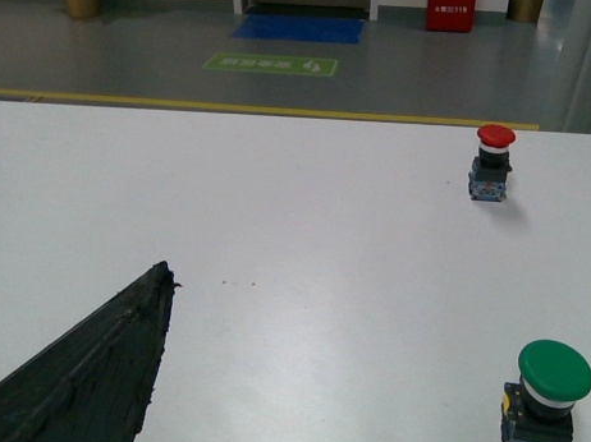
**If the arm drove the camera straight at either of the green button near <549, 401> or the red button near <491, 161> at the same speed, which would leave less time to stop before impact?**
the green button

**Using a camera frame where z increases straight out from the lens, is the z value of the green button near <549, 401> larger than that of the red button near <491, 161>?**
no

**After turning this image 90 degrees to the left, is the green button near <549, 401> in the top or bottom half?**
top

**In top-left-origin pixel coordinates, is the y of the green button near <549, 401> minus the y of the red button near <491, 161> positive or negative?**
positive

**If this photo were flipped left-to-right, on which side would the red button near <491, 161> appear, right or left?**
left

